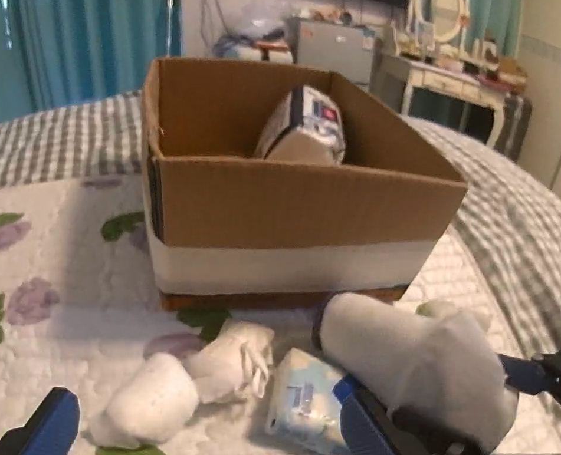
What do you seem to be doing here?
I seem to be packing small items into a cardboard box.

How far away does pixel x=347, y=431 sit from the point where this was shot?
10.4 cm

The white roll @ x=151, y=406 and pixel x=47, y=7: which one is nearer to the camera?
The white roll @ x=151, y=406

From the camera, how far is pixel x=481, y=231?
34.9 cm

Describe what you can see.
An open cardboard box with a packaged item inside sits on a bed, with several white bundles and a small plastic packet in front of it, and a fridge and a white dressing table in the background.

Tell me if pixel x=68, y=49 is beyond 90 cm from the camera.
Yes

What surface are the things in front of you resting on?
A bed with a floral quilted cover

